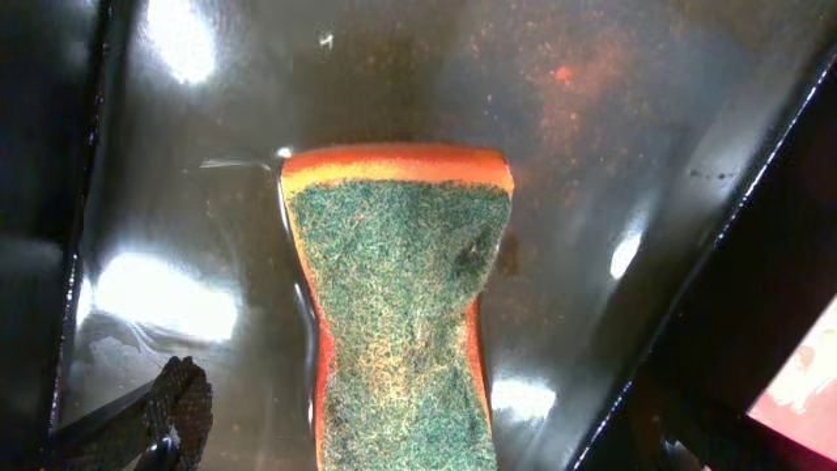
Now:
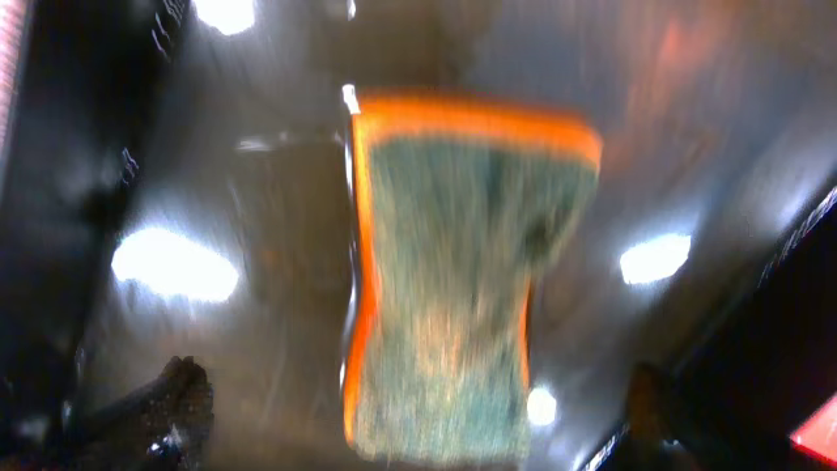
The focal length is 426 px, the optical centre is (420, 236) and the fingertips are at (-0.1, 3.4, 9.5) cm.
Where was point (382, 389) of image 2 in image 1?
[344, 423]
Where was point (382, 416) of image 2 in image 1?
[347, 449]
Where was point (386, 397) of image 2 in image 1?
[348, 430]
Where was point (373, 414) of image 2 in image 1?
[338, 448]
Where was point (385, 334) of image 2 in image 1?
[339, 368]
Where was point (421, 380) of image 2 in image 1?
[377, 411]
